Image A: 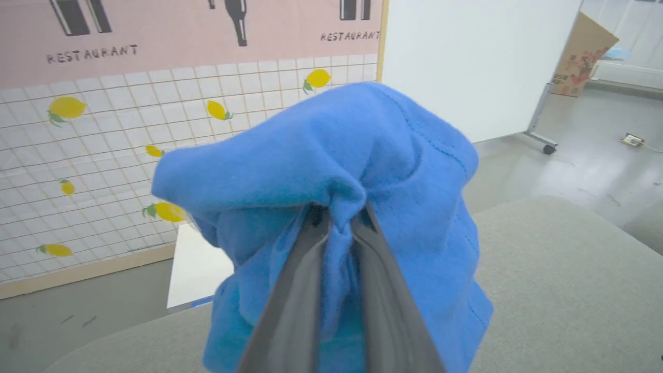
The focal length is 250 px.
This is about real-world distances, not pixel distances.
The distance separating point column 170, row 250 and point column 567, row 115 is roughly 2.604 m.
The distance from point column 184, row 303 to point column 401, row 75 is 1.039 m.
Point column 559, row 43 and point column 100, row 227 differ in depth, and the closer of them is point column 100, row 227.
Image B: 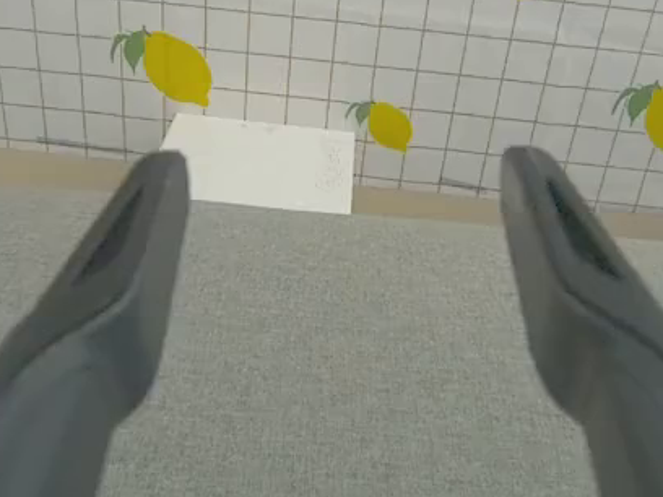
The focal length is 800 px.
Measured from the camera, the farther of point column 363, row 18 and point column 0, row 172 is point column 0, row 172.
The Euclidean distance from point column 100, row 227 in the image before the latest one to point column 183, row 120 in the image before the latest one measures 0.428 m.
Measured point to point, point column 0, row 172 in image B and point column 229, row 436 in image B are 0.821 m apart.
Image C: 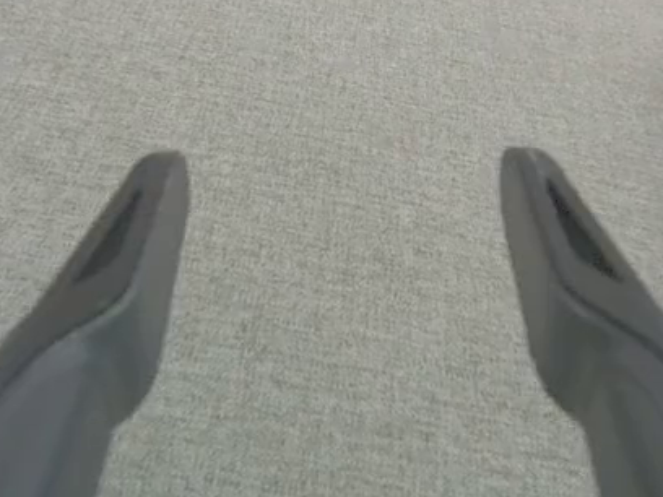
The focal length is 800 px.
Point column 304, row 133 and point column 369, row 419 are 0.087 m apart.
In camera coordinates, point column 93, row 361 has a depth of 0.081 m.
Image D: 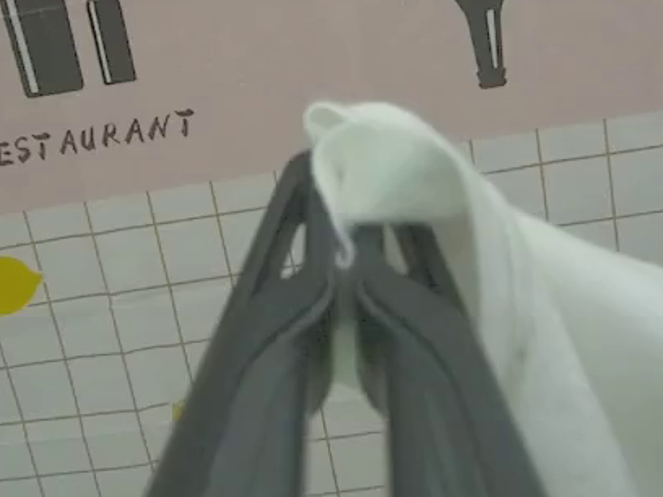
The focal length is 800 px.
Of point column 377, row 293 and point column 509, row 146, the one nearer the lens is point column 377, row 293.
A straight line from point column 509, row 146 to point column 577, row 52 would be 0.084 m long.
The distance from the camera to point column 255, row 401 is 0.071 m.
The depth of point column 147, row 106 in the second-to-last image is 0.224 m.
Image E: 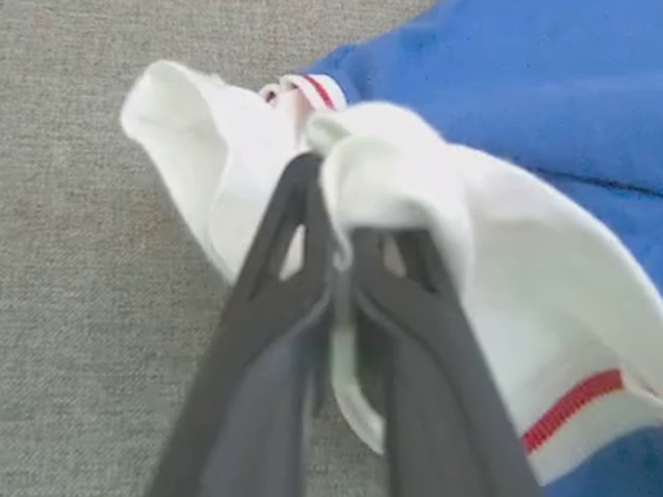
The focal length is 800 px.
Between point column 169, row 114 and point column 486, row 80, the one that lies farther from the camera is point column 486, row 80.
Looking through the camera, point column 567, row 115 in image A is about 1.808 m away.
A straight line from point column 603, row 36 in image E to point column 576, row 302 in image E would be 0.144 m long.
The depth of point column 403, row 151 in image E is 0.093 m.
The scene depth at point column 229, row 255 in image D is 0.617 m.
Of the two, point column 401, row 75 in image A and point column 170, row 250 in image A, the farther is point column 401, row 75 in image A.
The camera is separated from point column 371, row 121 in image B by 0.938 m.
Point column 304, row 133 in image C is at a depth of 0.229 m.
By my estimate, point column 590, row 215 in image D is 0.600 m from the camera.
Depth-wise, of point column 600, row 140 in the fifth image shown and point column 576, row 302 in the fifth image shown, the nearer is point column 576, row 302 in the fifth image shown.
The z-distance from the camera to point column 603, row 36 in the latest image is 0.234 m.
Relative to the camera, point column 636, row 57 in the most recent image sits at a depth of 0.232 m.
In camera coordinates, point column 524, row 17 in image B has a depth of 0.850 m.
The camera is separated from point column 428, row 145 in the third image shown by 0.237 m.
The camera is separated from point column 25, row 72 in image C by 0.224 m.
